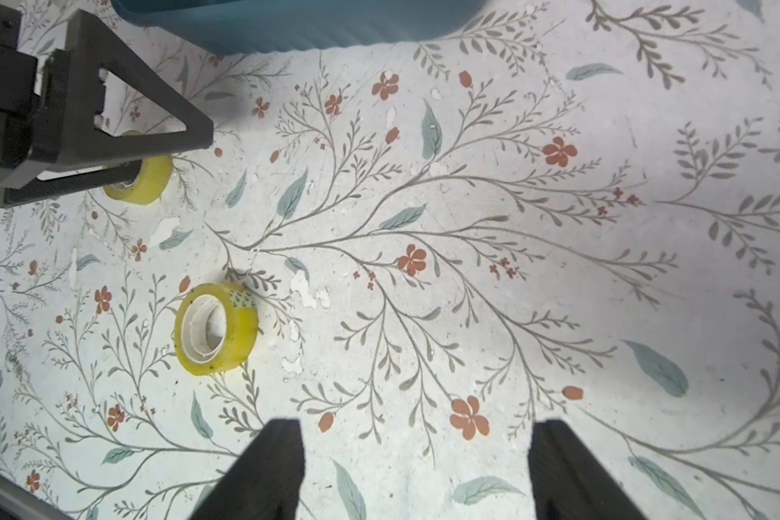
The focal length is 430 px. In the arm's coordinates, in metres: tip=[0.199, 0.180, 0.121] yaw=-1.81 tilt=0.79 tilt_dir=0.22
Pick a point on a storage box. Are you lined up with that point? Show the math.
Storage box: at (310, 18)
Going straight down, the gripper lands at: (516, 378)
Gap right in the picture ≈ -0.084 m
Gap up in the picture ≈ 0.159 m
Picture right, in the arm's axes = (cos(yaw), sin(yaw)) = (cos(-1.81), sin(-1.81)) = (-0.237, -0.972)
Picture up, in the arm's axes = (-sin(yaw), cos(yaw)) = (0.972, -0.237)
Move = gap right · picture right + gap up · picture up = -0.084 · (-0.237, -0.972) + 0.159 · (0.972, -0.237) = (0.174, 0.044) m
New position = tip + move = (0.199, 0.180) + (0.174, 0.044) = (0.373, 0.224) m
Distance to move = √(0.174² + 0.044²) = 0.179 m
Lined up (within 0.02 m)? 0.179 ≥ 0.02, so no
